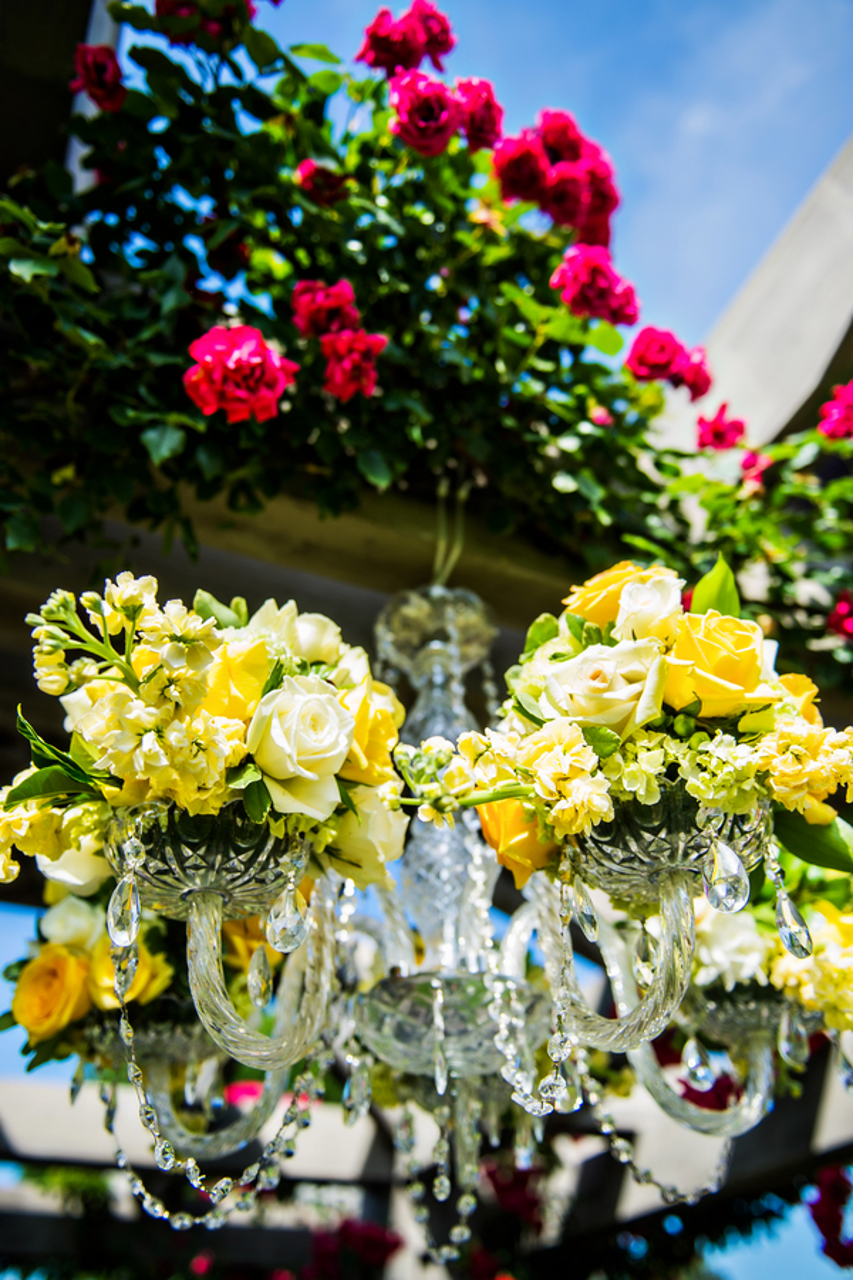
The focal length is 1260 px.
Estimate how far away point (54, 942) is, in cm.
94.5
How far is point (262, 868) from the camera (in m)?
0.685
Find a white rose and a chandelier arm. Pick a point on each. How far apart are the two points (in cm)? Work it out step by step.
White rose: pixel (302, 745), depth ≈ 66.4 cm
Chandelier arm: pixel (222, 1003), depth ≈ 69.8 cm
Gap in the image plane ≈ 15.3 cm
Depth gap = 69.8 - 66.4 = 3.4 cm
Distance = sqrt(gap in the image plane^2 + depth gap^2) = sqrt(15.3^2 + 3.4^2) = 15.7 cm
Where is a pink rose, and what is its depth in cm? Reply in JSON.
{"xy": [238, 374], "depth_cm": 92.3}
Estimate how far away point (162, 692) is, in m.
0.634
